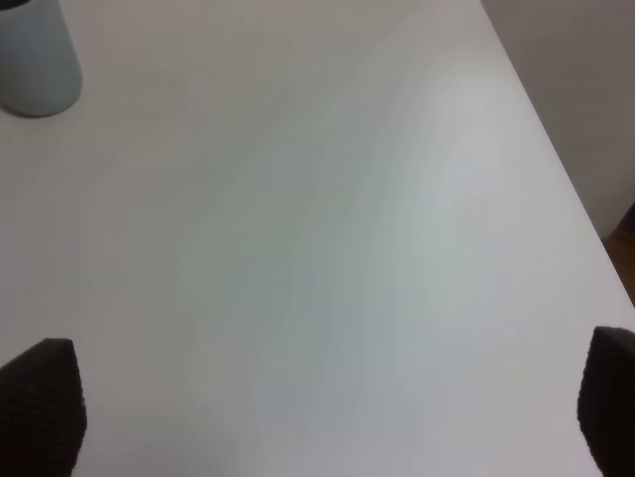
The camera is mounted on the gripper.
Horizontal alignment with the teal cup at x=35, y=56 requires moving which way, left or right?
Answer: left
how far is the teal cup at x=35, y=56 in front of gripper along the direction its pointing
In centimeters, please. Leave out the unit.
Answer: 30.9
